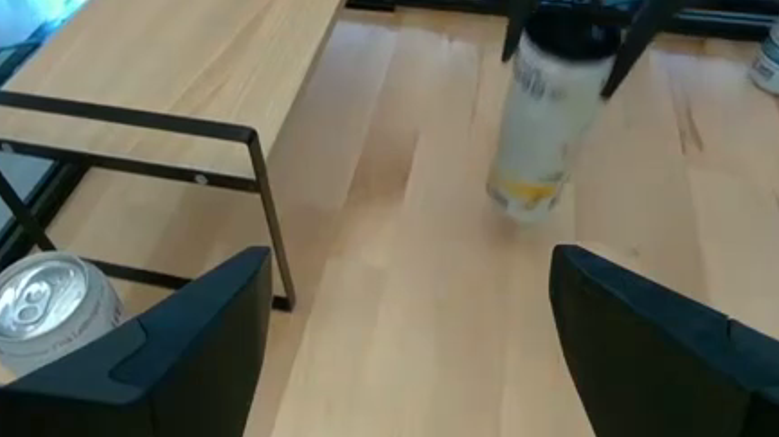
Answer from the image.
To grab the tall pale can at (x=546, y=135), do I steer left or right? right
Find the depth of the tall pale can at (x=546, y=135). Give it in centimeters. 36.2 centimetres
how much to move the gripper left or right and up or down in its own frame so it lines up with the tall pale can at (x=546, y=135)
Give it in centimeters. right: 10.9 centimetres and down: 4.9 centimetres
